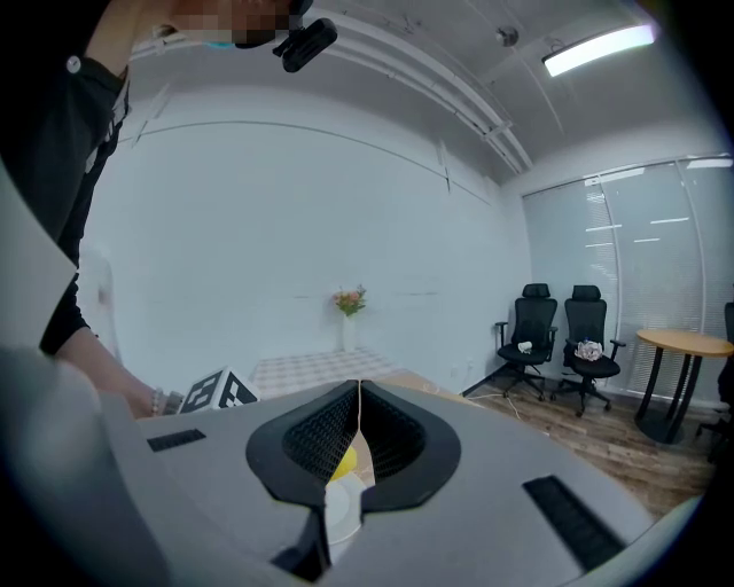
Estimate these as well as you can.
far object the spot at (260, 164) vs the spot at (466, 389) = the spot at (466, 389)
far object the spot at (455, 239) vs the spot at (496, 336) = the spot at (496, 336)
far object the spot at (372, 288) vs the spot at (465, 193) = the spot at (465, 193)
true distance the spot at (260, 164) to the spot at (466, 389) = 2.52 m
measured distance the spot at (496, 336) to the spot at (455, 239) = 1.33 m
